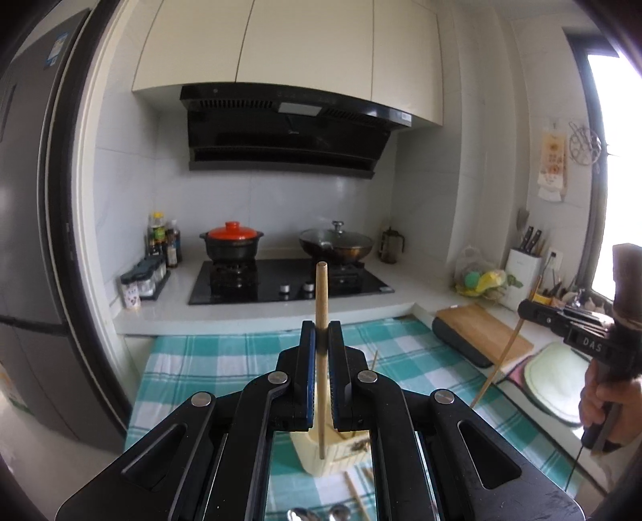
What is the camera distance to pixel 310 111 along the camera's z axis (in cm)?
76.5

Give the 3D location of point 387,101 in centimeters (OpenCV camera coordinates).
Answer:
(24.6, -59.0, 72.5)

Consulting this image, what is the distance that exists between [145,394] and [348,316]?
0.59 metres

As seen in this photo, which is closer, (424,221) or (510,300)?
(510,300)

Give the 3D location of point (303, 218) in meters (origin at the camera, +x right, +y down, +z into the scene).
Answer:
(-0.074, -0.222, 1.151)

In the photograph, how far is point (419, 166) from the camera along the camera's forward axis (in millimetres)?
1009

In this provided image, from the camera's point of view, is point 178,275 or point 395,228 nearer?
point 178,275

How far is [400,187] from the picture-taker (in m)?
1.17

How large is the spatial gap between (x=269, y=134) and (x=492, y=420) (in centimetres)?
112.5

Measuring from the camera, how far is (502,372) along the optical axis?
17.12 inches

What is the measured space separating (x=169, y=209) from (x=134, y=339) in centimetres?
61.4

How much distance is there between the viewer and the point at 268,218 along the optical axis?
110.3cm

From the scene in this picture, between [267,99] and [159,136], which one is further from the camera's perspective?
[159,136]

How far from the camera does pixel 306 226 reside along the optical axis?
117.0cm

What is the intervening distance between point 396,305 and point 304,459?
58.0 cm

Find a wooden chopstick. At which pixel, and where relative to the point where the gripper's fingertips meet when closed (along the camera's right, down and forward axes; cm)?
(321, 297), offset (0.2, -1.8, -0.1)

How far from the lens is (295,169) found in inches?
41.07

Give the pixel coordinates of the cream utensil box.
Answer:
[317, 453]

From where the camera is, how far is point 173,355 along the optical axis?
1.686ft
